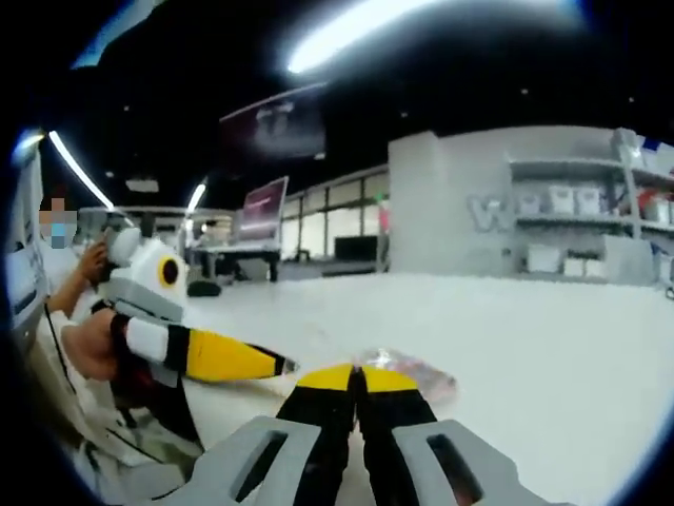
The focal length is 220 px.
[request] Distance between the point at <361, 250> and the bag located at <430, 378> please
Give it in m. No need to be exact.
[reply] 3.8 m
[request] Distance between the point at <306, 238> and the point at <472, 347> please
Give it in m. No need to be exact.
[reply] 5.2 m
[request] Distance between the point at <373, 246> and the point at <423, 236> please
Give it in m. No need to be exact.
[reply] 1.0 m
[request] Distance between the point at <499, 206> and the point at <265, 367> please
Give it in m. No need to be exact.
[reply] 2.9 m
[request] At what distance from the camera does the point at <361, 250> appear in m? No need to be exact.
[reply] 3.9 m
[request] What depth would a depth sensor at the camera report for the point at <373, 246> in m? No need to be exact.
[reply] 3.7 m
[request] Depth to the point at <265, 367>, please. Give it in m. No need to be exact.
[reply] 0.1 m
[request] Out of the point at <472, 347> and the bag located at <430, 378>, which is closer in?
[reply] the bag located at <430, 378>
